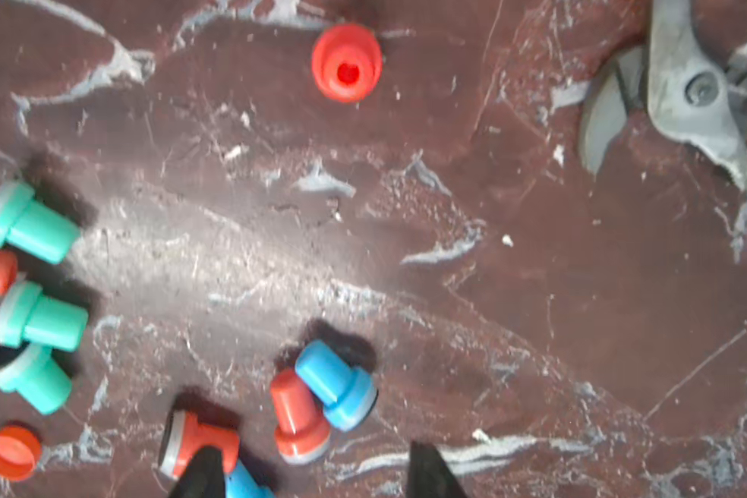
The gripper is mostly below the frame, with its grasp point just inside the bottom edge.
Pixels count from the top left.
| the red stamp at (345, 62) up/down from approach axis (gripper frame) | up by 0.044 m |
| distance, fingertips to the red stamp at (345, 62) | 0.117 m |
